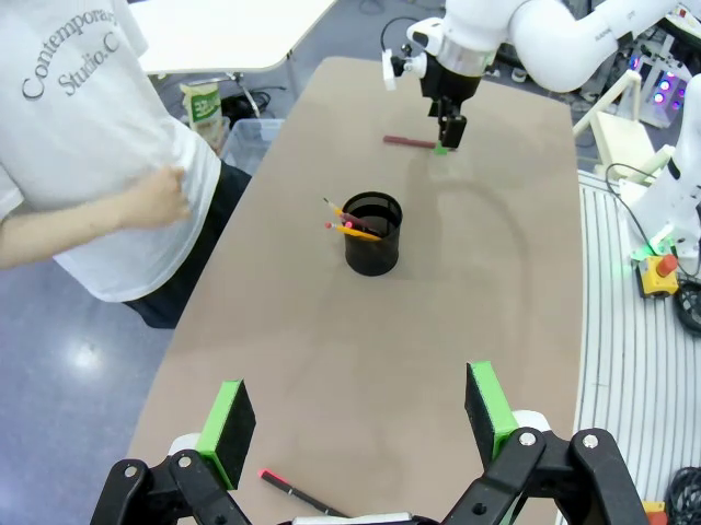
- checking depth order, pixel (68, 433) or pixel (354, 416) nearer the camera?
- Pixel (354, 416)
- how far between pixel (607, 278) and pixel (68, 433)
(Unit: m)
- 2.039 m
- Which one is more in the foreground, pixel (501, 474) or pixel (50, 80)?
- Pixel (501, 474)
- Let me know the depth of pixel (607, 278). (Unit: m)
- 0.718 m
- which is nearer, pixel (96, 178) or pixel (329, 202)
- Pixel (96, 178)
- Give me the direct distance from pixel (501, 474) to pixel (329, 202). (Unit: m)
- 0.604 m
